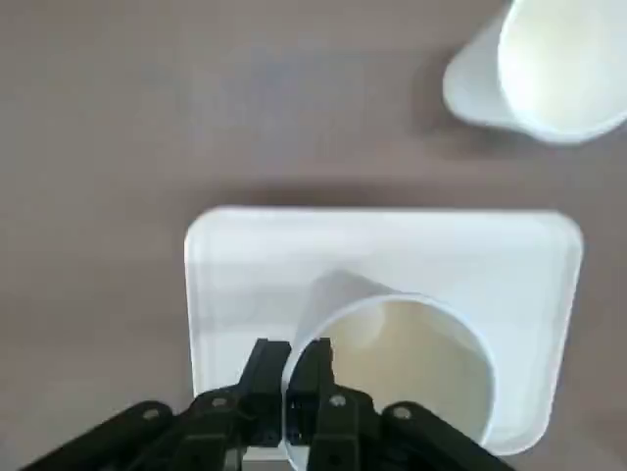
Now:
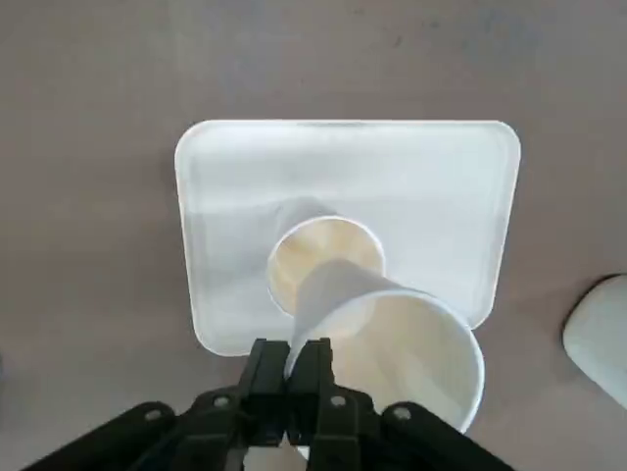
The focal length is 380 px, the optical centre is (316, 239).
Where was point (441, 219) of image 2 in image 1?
[484, 316]
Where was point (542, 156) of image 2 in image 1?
[610, 247]
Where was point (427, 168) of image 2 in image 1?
[468, 259]
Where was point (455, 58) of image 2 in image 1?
[501, 139]
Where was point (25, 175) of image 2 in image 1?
[38, 257]
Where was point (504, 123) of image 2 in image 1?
[559, 212]
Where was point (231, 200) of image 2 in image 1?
[245, 289]
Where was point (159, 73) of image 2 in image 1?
[174, 157]
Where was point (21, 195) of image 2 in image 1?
[32, 277]
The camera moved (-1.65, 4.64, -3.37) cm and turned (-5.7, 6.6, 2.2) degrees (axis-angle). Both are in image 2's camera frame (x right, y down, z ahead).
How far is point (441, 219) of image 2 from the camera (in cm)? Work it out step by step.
In image 1: (484, 316)
Lens distortion: small
Corrected for the turn = (484, 316) rotated by (5.7, -6.6, -2.2) degrees = (434, 270)
Disparity in y = 270 - 219 = 51 px
Pixels from centre = 270 - 239 = 31 px
Depth = (focal length * move down - pixels from centre * move ahead) / disparity = (380 * 4.64 - 31 * (-3.37)) / 51 = (1763.2 - (-104.47)) / 51 = 1867.67 / 51 = 36.6 cm
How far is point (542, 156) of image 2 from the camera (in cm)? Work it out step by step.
In image 1: (610, 247)
Lens distortion: small
Corrected for the turn = (610, 247) rotated by (5.7, -6.6, -2.2) degrees = (546, 200)
Disparity in y = 200 - 156 = 44 px
Pixels from centre = 200 - 239 = -39 px
Depth = (focal length * move down - pixels from centre * move ahead) / disparity = (380 * 4.64 - (-39) * (-3.37)) / 44 = (1763.2 - 131.43) / 44 = 1631.77 / 44 = 37.1 cm
